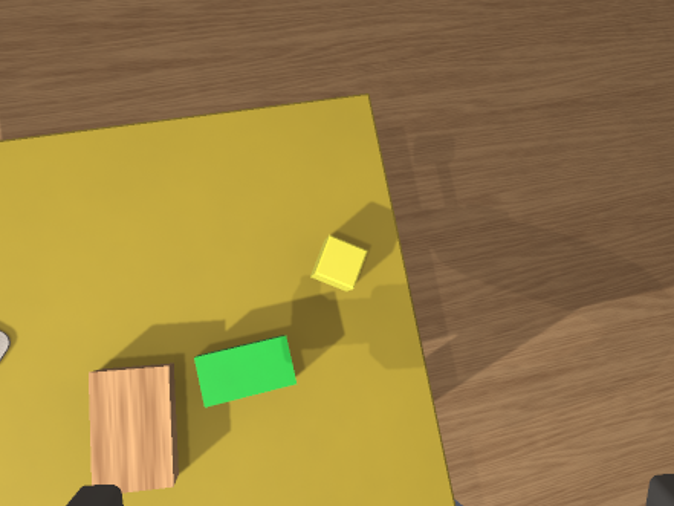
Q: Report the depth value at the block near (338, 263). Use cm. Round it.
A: 33
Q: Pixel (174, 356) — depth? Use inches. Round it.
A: 13
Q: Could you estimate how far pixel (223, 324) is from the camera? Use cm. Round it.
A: 34
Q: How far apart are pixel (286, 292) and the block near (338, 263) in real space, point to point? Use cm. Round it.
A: 4
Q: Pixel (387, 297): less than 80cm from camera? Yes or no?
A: yes
